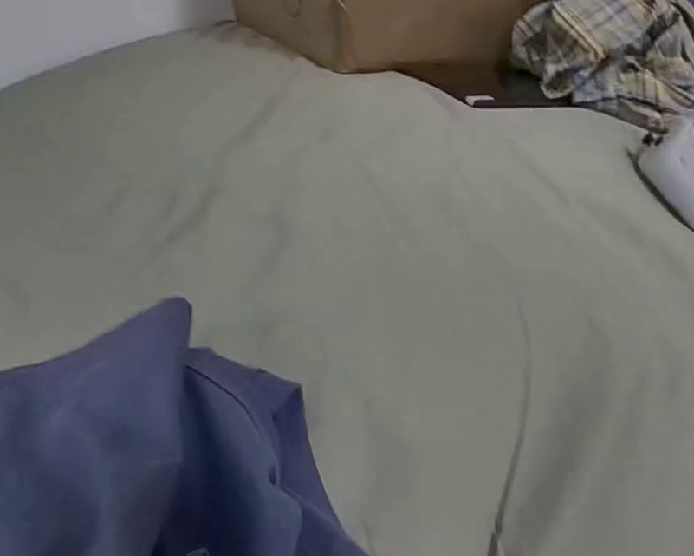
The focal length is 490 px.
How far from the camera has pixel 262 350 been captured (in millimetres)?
212

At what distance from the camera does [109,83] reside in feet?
2.089

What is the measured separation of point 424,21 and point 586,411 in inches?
20.26

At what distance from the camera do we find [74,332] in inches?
8.70

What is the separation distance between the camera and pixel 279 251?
0.884 ft

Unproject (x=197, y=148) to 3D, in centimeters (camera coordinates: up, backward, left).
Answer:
(10.9, -38.8, 11.5)

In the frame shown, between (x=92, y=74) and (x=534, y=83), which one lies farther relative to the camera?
(x=92, y=74)

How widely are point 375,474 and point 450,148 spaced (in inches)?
11.01

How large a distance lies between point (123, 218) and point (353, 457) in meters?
0.229

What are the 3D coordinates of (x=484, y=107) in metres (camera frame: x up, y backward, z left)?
(0.165, -0.462, -0.137)

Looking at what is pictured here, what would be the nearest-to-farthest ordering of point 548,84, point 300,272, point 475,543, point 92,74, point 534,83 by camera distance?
point 475,543 < point 300,272 < point 548,84 < point 534,83 < point 92,74

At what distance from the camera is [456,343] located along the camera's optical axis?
22.0cm

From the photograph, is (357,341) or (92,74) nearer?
(357,341)

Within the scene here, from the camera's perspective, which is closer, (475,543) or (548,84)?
(475,543)

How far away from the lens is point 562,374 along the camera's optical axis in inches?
8.17

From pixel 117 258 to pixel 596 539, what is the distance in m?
0.277

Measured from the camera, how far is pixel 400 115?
0.433 m

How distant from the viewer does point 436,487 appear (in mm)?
163

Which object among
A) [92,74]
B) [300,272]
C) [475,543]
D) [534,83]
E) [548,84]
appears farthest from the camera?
[92,74]

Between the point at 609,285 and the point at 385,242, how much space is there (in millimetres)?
128

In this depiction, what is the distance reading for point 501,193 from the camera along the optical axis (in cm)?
32.7

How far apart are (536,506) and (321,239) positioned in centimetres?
17.6

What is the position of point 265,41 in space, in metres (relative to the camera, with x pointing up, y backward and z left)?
(0.389, -0.758, 0.105)
